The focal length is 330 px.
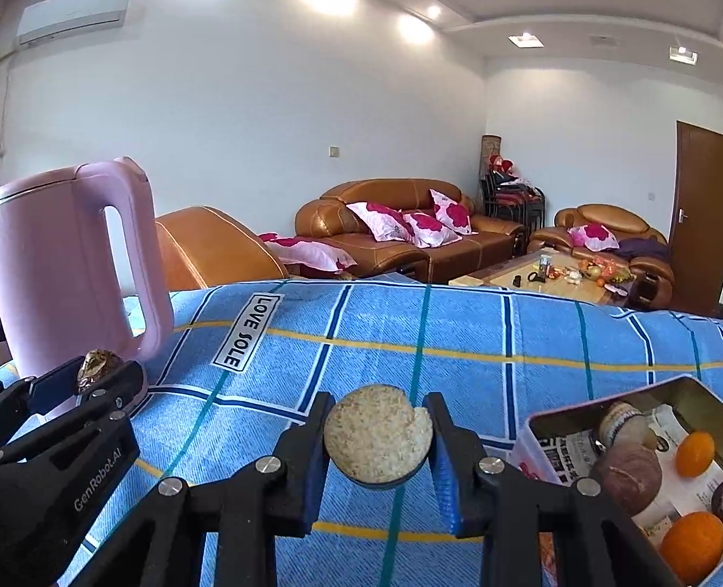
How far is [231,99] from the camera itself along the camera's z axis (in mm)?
1860

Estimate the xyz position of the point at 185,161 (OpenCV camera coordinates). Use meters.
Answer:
(-1.128, -0.860, 1.794)

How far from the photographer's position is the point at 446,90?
3248mm

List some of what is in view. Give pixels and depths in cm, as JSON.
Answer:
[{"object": "brown fruit", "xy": [633, 475], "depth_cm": 11.1}]

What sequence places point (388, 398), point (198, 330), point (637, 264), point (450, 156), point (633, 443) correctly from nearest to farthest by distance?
point (388, 398) → point (633, 443) → point (198, 330) → point (637, 264) → point (450, 156)

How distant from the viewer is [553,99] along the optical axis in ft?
10.290

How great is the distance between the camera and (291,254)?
1.377 metres

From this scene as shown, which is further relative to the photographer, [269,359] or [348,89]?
[348,89]

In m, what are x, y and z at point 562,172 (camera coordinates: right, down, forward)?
(2.430, -1.539, 3.341)

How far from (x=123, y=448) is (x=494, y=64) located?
512.5 centimetres

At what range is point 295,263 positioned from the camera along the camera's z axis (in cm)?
136.2

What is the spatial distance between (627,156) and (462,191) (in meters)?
2.174

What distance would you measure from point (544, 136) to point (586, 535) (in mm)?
4512

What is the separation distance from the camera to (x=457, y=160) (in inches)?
143.35

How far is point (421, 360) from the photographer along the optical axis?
0.868 feet

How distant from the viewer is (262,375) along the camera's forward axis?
0.257m

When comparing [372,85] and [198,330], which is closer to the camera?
[198,330]

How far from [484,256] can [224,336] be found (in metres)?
2.581
